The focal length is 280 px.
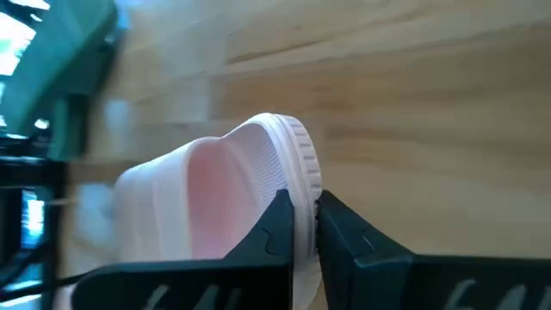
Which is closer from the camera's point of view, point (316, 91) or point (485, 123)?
point (485, 123)

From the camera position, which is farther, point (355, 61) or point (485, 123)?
point (355, 61)

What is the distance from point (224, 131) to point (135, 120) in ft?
0.60

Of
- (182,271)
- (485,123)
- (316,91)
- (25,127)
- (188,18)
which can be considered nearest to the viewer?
(182,271)

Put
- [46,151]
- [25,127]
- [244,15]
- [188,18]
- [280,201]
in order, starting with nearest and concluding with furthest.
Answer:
[280,201]
[244,15]
[188,18]
[25,127]
[46,151]

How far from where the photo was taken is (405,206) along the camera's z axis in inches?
5.43

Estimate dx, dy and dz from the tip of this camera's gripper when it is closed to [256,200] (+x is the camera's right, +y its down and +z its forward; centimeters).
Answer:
(-2.2, 0.2, 2.4)

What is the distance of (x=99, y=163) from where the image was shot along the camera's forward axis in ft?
1.43

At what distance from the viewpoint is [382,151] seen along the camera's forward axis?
0.15 metres

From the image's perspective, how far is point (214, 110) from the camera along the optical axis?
243 millimetres

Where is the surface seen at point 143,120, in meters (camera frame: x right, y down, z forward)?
(-0.166, -0.044, 0.336)

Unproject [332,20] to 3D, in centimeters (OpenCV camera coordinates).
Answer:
(3.1, -8.2, 16.8)

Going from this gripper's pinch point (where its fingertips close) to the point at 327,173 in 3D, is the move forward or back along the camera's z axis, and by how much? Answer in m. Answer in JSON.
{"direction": "forward", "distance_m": 0.059}

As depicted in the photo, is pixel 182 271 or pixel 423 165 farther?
pixel 423 165

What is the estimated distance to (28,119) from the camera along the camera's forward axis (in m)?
0.41

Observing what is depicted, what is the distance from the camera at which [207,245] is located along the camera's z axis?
138 mm

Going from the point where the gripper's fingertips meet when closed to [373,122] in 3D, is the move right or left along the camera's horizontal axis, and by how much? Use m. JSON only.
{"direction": "right", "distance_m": 0.039}

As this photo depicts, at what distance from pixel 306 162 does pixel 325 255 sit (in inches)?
1.33

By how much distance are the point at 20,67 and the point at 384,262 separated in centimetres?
53.5

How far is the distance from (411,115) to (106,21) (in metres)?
0.39

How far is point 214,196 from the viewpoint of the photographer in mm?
141

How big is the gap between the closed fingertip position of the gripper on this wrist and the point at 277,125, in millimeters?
33

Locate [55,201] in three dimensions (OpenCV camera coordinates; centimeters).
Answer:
(-44.0, 8.9, 53.8)

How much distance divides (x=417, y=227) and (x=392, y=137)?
0.05 m

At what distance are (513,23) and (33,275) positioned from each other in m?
0.77

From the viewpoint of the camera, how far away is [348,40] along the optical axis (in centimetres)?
16.1

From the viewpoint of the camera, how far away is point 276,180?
122 millimetres
